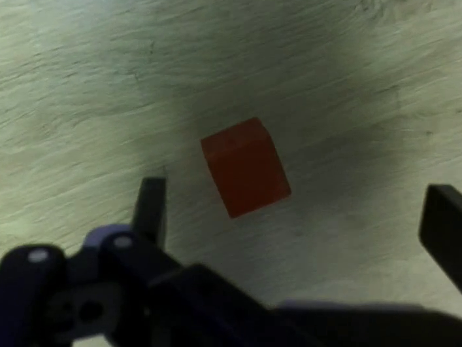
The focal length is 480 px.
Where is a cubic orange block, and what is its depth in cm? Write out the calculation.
Position in the image: (248, 171)
Opposite edges: (229, 127), (261, 206)
Apparent size = √((261 − 229)² + (206 − 127)²) = 85 px
Physical size ≈ 5.1 cm
Distance from the camera = focal length × physical size ÷ apparent size = 480 × 5.1 ÷ 85 = 28.8 cm
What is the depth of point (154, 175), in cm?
30.1
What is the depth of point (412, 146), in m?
0.31
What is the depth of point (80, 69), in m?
0.28
